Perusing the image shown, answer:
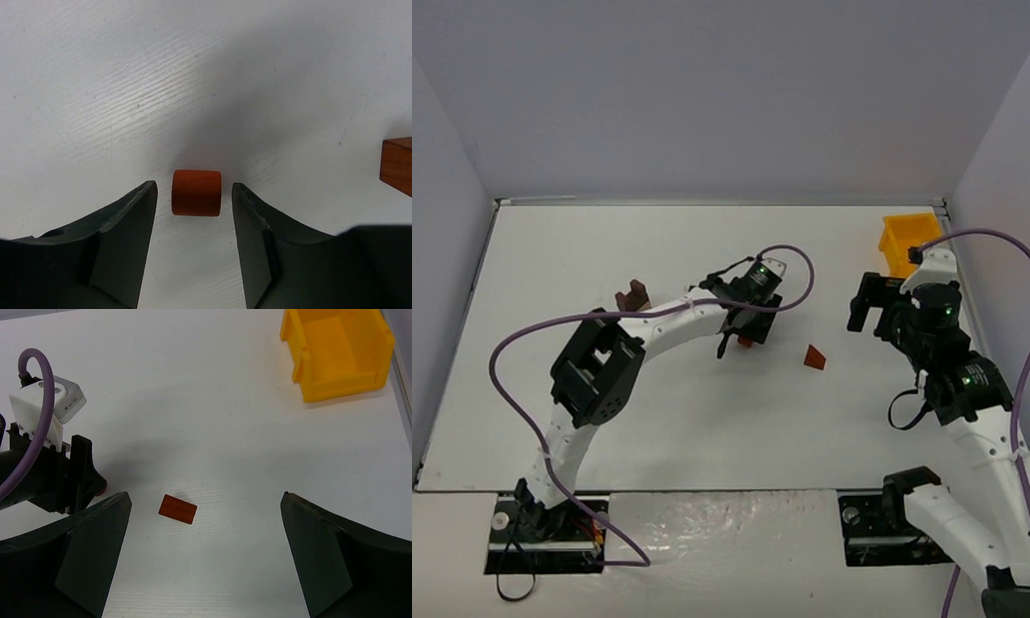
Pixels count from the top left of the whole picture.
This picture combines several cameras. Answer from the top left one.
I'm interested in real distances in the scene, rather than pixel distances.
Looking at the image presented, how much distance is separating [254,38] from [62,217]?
7.05 inches

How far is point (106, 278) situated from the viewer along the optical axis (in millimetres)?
76

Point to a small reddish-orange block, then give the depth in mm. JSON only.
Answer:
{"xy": [196, 192], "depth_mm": 148}

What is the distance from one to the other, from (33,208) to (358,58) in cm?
24.1

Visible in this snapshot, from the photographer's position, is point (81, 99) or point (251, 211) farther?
point (81, 99)

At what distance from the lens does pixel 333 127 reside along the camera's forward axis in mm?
164

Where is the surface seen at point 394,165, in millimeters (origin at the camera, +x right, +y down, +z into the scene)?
(120, 5, 156)

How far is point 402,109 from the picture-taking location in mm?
160

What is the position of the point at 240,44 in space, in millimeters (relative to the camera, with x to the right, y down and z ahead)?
(22, -68, 150)

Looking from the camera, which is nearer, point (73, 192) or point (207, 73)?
point (207, 73)

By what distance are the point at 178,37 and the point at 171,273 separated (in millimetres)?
170

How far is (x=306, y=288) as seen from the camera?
5.2 cm

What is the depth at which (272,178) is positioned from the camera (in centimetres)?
17.4

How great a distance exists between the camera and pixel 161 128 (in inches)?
6.46

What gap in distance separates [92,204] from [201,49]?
0.129 metres

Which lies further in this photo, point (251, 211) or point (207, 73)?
point (207, 73)

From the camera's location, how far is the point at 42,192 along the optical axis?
177mm

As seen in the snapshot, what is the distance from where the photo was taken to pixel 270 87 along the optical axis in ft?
0.514
